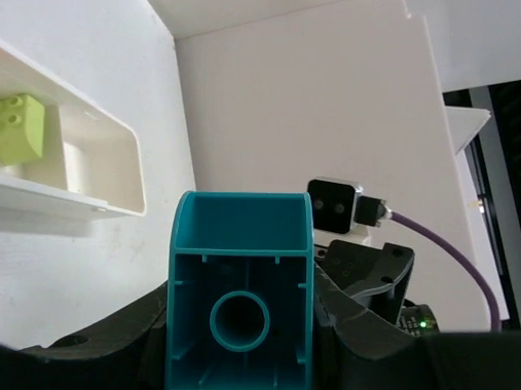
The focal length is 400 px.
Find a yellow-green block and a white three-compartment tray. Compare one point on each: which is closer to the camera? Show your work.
Yellow-green block: at (16, 123), depth: about 29.6 cm
White three-compartment tray: at (86, 178), depth: about 43.1 cm
Comparison: 29.6 < 43.1
Answer: yellow-green block
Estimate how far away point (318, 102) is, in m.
0.861
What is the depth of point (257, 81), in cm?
88.1
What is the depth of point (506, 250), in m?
3.424
